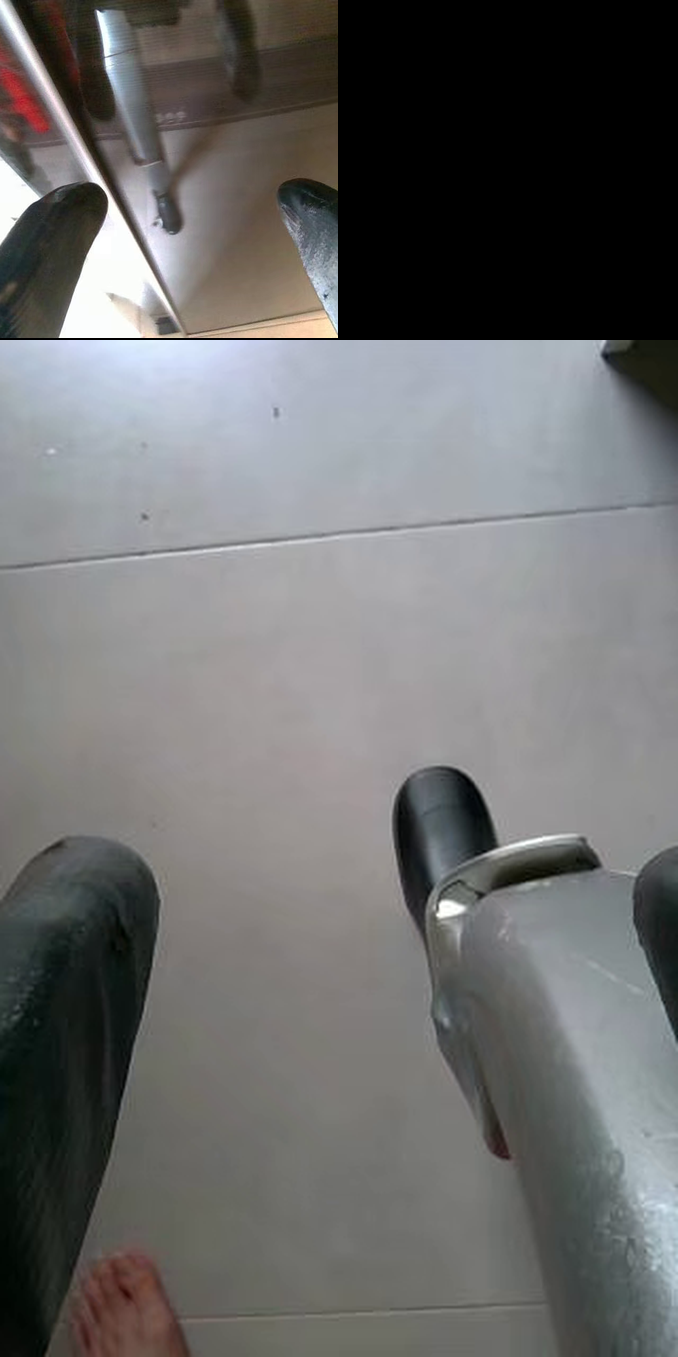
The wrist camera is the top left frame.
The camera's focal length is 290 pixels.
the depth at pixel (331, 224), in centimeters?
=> About 6.9 cm.
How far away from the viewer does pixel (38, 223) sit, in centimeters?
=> About 6.8 cm.
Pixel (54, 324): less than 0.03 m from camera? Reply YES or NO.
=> NO.
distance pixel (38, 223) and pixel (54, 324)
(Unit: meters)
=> About 0.024 m.
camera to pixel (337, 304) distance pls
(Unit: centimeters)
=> About 7.0 cm.
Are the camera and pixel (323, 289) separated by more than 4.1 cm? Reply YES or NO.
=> YES.
